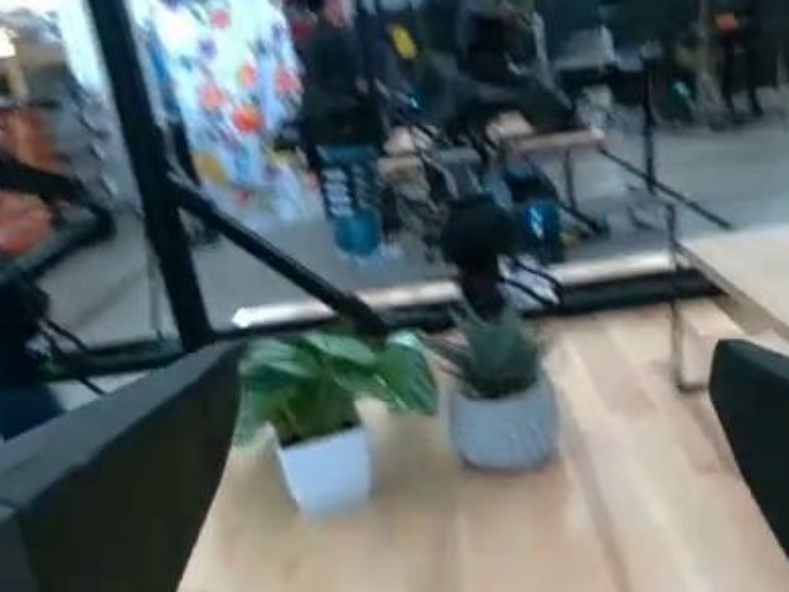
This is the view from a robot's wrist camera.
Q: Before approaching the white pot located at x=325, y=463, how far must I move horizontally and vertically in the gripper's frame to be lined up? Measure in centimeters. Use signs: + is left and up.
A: [8.6, -25.9]
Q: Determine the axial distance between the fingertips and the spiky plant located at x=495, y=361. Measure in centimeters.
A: 37.4
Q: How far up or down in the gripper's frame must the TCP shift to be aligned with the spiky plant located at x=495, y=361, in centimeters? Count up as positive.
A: -20.6
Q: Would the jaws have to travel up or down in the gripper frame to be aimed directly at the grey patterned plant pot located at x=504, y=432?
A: down
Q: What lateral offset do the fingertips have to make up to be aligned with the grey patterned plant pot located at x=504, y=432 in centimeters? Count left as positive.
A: -5.0
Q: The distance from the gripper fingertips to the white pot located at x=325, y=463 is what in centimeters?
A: 41.6
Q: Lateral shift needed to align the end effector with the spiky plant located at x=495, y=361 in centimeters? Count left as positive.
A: -4.6
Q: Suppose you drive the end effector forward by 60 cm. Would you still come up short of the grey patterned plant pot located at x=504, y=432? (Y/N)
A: N
